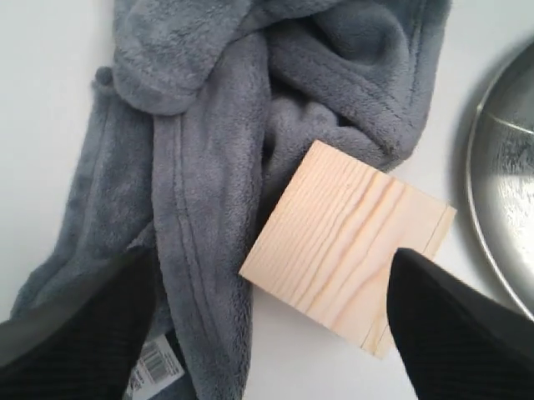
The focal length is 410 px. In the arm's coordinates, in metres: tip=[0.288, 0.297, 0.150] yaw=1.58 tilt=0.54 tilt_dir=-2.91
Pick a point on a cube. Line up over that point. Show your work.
Cube: at (351, 251)
Spot straight below the gripper: (288, 280)
Offset right in the image ≈ 0.031 m
Offset up in the image ≈ 0.015 m
Image right, in the arm's axes = (cos(yaw), sin(yaw)) = (cos(1.58), sin(1.58)) = (-0.009, 1.000)
Image up, in the arm's axes = (-sin(yaw), cos(yaw)) = (-1.000, -0.009)
Move = offset right × image right + offset up × image up = 0.031 × (-0.009, 1.000) + 0.015 × (-1.000, -0.009) = (-0.015, 0.031) m
Target = tip + move = (0.288, 0.297) + (-0.015, 0.031) = (0.273, 0.328) m
Distance to move = √((-0.015)² + 0.031²) = 0.034 m
Already lined up (within 0.02 m)? 0.034 ≥ 0.02, so no
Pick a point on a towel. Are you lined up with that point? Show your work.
Towel: at (209, 166)
Spot straight below the gripper: (288, 280)
Offset right in the image ≈ -0.051 m
Offset up in the image ≈ 0.065 m
Image right, in the arm's axes = (cos(yaw), sin(yaw)) = (cos(1.58), sin(1.58)) = (-0.009, 1.000)
Image up, in the arm's axes = (-sin(yaw), cos(yaw)) = (-1.000, -0.009)
Move = offset right × image right + offset up × image up = -0.051 × (-0.009, 1.000) + 0.065 × (-1.000, -0.009) = (-0.065, -0.052) m
Target = tip + move = (0.288, 0.297) + (-0.065, -0.052) = (0.223, 0.245) m
Distance to move = √((-0.065)² + (-0.052)²) = 0.083 m
Lined up (within 0.02 m)? 0.083 ≥ 0.02, so no
